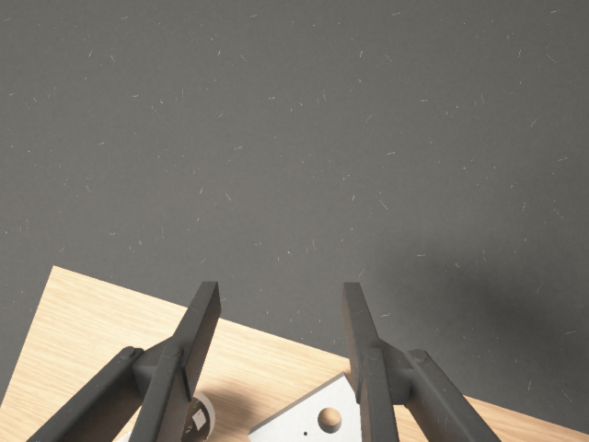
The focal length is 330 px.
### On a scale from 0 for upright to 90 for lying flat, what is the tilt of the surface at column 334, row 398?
90 degrees

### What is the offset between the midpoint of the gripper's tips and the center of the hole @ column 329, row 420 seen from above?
13.8 centimeters

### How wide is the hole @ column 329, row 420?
2.5 centimeters

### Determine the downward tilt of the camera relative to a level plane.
79 degrees

